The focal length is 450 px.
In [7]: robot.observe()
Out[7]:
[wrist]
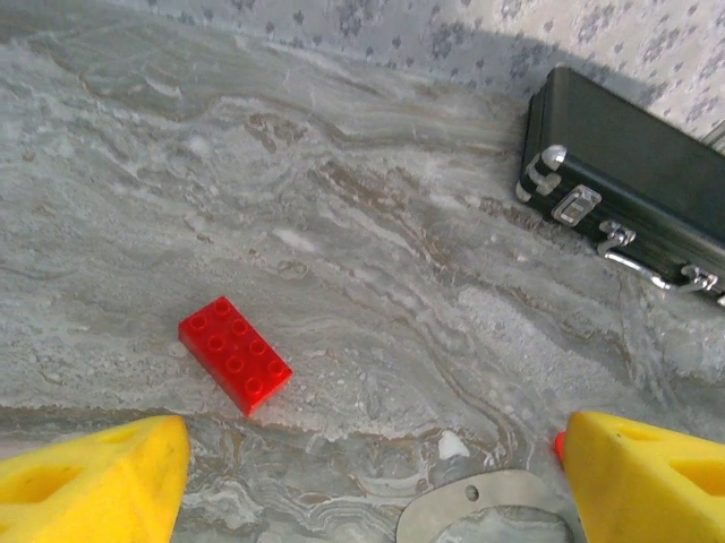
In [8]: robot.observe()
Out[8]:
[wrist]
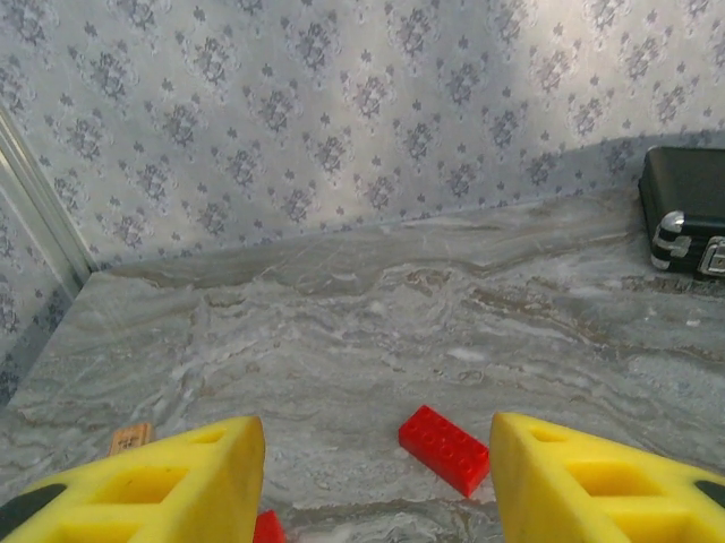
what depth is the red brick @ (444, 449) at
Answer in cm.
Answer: 31.0 cm
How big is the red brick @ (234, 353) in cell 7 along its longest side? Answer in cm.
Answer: 6.3 cm
